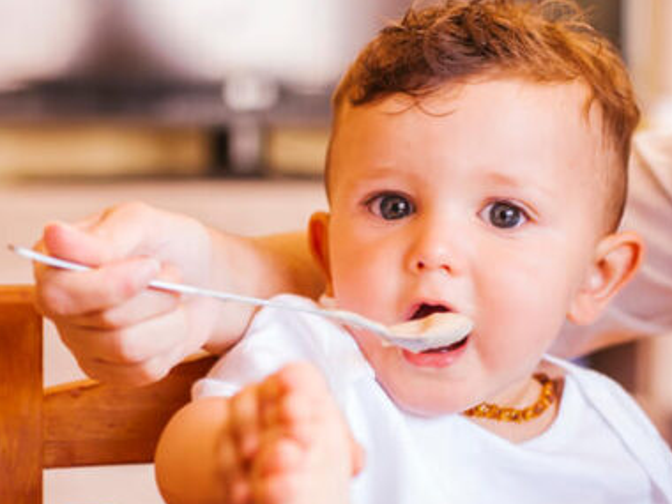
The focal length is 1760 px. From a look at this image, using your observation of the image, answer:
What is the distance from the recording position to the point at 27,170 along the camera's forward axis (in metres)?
2.90

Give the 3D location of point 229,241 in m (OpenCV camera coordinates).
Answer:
(-0.06, -0.01, 1.04)

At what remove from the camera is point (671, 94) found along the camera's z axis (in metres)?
3.10

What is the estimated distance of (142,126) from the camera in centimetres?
292

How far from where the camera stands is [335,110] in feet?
3.44

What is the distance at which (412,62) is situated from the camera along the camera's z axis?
98cm

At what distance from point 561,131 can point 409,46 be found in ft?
0.32

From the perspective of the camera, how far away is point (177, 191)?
8.60 ft

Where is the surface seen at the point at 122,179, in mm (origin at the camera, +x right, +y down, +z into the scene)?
(-323, -110, 2722)

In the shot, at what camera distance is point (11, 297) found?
920 mm

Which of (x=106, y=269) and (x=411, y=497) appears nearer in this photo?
(x=106, y=269)

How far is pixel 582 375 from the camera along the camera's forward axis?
3.60 feet

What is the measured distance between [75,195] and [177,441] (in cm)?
178

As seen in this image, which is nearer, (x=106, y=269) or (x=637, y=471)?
(x=106, y=269)

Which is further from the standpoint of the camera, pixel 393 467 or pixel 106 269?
pixel 393 467

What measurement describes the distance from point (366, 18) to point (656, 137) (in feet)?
5.17

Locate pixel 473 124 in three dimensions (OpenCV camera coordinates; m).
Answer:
(0.08, -0.07, 0.97)

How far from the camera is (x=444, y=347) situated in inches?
37.7

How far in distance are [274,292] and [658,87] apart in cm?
217

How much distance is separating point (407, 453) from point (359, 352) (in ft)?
0.21

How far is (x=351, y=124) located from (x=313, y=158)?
2.04 meters
